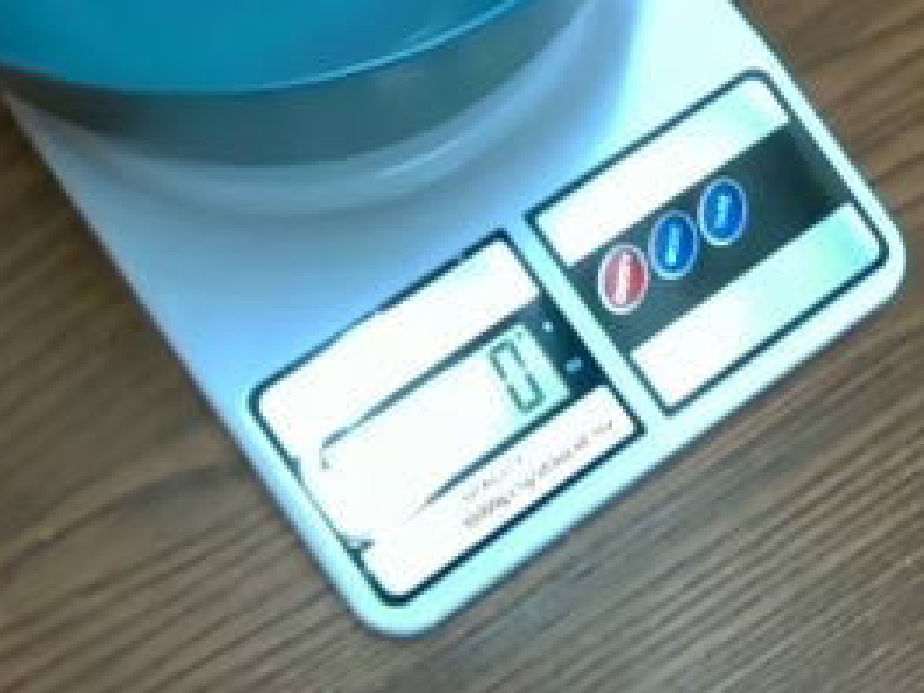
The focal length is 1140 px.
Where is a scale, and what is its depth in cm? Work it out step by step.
Location: (474, 309)
Opposite edges: (198, 380), (735, 13)
Apparent span = √((735 - 198)² + (380 - 13)²) = 650 px
Real span ≈ 15.0 cm
Distance from the camera = focal length × real span / apparent span = 1140 × 15.0 / 650 = 26.3 cm
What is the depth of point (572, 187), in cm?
25.6
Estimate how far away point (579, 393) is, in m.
0.25
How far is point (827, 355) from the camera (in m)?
0.28
